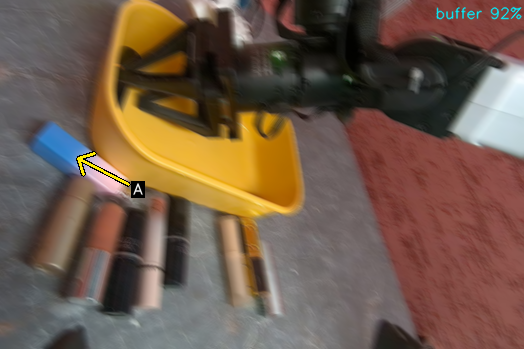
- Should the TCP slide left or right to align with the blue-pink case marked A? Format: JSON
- {"result": "left"}
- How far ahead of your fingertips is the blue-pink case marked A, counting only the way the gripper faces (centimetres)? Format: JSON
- {"result_cm": 15.0}
